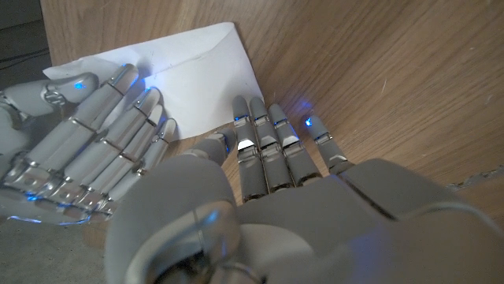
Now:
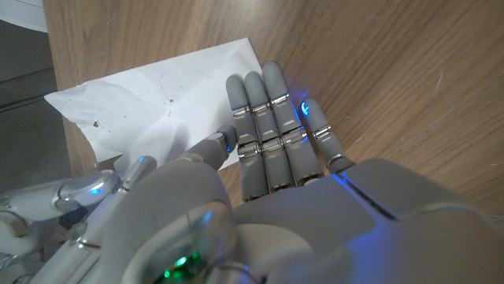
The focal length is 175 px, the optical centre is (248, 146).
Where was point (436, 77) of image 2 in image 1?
[381, 83]
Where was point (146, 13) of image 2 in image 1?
[139, 3]
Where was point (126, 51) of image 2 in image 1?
[119, 35]
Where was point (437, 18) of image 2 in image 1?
[382, 36]
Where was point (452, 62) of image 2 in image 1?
[393, 72]
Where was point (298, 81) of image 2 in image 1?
[272, 76]
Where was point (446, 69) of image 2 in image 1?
[389, 77]
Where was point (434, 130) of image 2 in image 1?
[379, 125]
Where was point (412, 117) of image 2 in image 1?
[363, 114]
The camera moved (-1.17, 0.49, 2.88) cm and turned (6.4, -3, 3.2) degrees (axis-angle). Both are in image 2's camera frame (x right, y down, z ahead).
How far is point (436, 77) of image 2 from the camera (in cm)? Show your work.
Same point in image 1: (381, 83)
Lens distortion: small, but non-square pixels can throw off triangulation
Depth ≈ 12.9 cm
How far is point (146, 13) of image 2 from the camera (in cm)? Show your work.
Same point in image 1: (139, 3)
Lens distortion: small, but non-square pixels can throw off triangulation
Depth ≈ 12.8 cm
